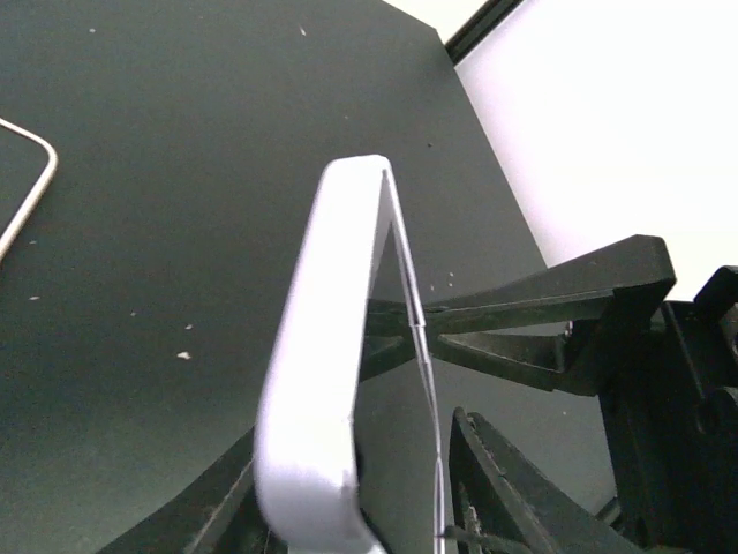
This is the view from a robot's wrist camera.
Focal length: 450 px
the surface at (x=434, y=353) distance from viewpoint (inches):
6.0
distant one of the surface at (x=549, y=321), the surface at (x=716, y=121):
surface at (x=716, y=121)
the surface at (x=81, y=362) distance from lens (inches):
9.0
3D distance between the surface at (x=434, y=353) and the surface at (x=427, y=139) (inches):
17.8
